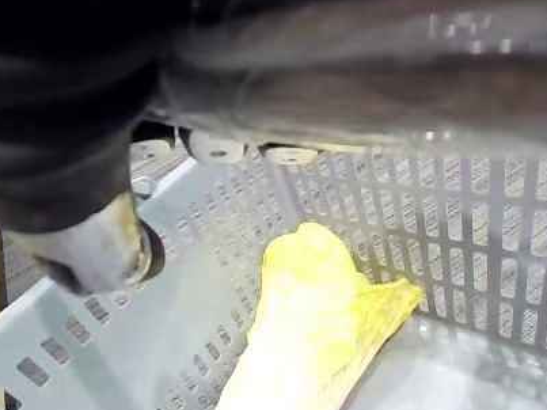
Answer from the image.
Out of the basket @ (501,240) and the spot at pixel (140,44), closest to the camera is the spot at pixel (140,44).
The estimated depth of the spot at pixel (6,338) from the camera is 17.4 centimeters.
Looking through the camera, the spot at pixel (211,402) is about 29.1 centimeters away.
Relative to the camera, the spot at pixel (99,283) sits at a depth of 9.3 centimeters.
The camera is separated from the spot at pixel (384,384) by 30.5 centimeters.
